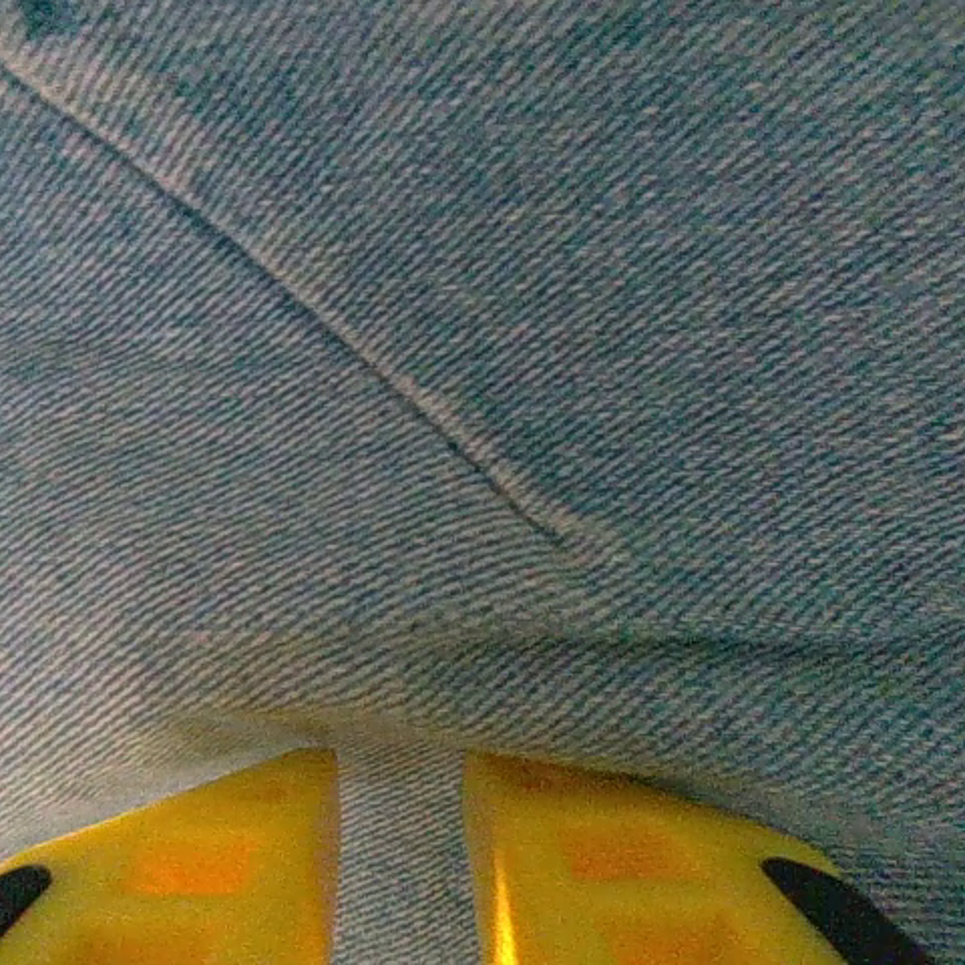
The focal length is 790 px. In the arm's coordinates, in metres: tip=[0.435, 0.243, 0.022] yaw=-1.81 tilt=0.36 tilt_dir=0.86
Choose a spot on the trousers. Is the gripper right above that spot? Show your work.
Trousers: pixel (399, 807)
Spot straight below the gripper: (412, 766)
Gap right in the picture ≈ -0.001 m
Gap up in the picture ≈ -0.007 m
Picture right, in the arm's axes = (cos(yaw), sin(yaw)) = (cos(-1.81), sin(-1.81)) = (-0.237, -0.972)
Picture up, in the arm's axes = (-sin(yaw), cos(yaw)) = (0.972, -0.237)
Move = gap right × picture right + gap up × picture up = -0.001 × (-0.237, -0.972) + (-0.007) × (0.972, -0.237) = (-0.007, 0.003) m
Goal = tip + move = (0.435, 0.243) + (-0.007, 0.003) = (0.428, 0.246) m
Length of the move = √((-0.007)² + 0.003²) = 0.008 m
Lined up (within 0.02 m)? 0.008 < 0.02, so yes
